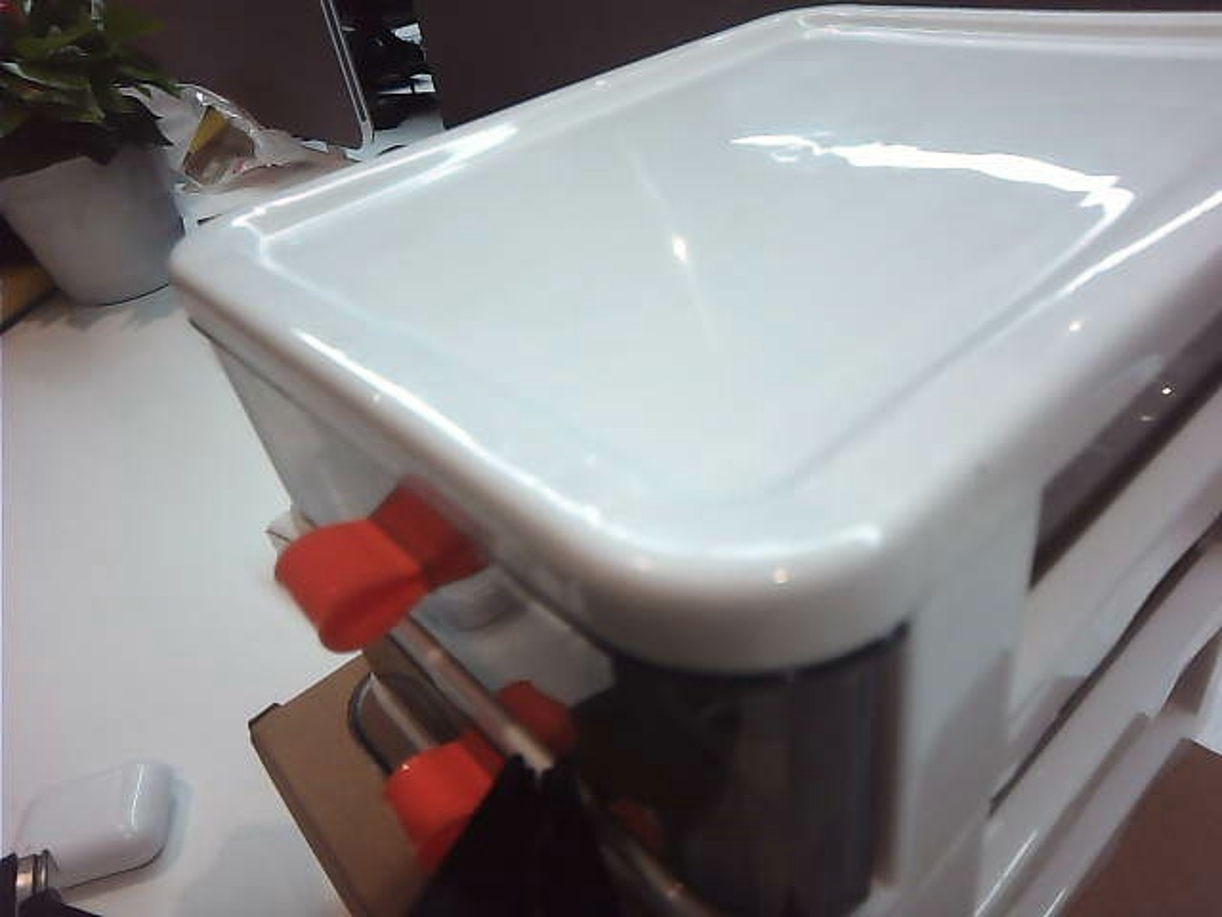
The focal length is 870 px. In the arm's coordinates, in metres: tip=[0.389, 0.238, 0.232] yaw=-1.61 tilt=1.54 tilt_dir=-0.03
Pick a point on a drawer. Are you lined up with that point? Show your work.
Drawer: pixel (726, 365)
Where the gripper would land, going straight down: (540, 793)
Offset right in the picture ≈ 0.023 m
Offset up in the picture ≈ 0.018 m
Picture right, in the arm's axes = (cos(yaw), sin(yaw)) = (cos(-1.61), sin(-1.61)) = (-0.039, -0.999)
Picture up, in the arm's axes = (-sin(yaw), cos(yaw)) = (0.999, -0.039)
Move = offset right × picture right + offset up × picture up = 0.023 × (-0.039, -0.999) + 0.018 × (0.999, -0.039) = (0.017, -0.024) m
New position = tip + move = (0.389, 0.238) + (0.017, -0.024) = (0.406, 0.214) m
Distance to move = √(0.017² + (-0.024)²) = 0.029 m
Lined up (within 0.02 m)? 0.029 ≥ 0.02, so no
